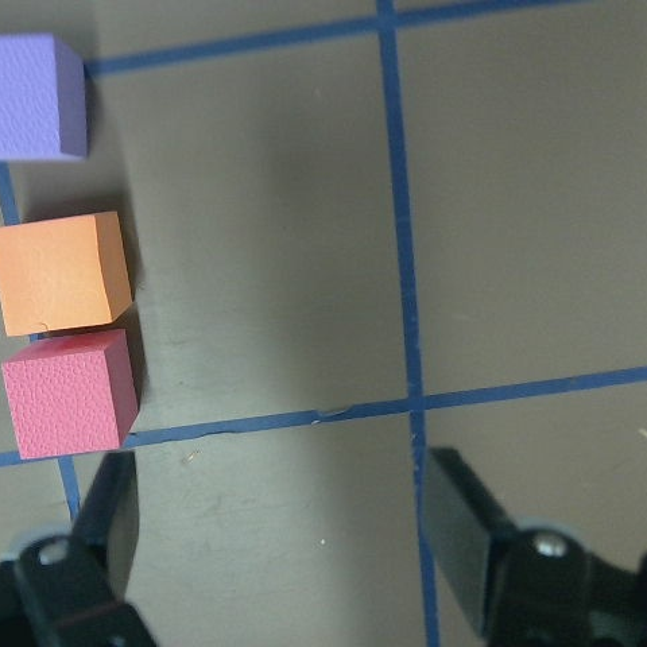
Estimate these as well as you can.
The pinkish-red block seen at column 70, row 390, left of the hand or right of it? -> Left!
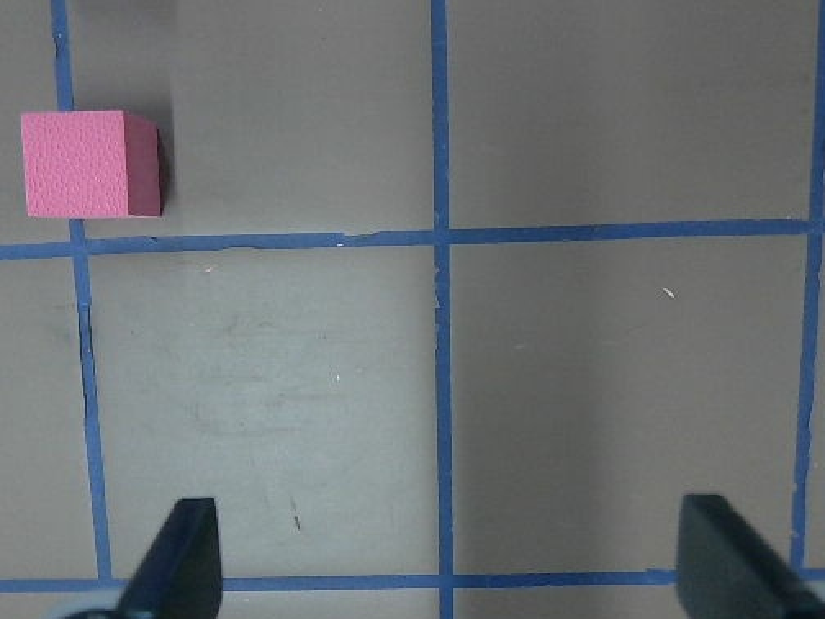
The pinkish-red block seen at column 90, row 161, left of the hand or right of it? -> Left!
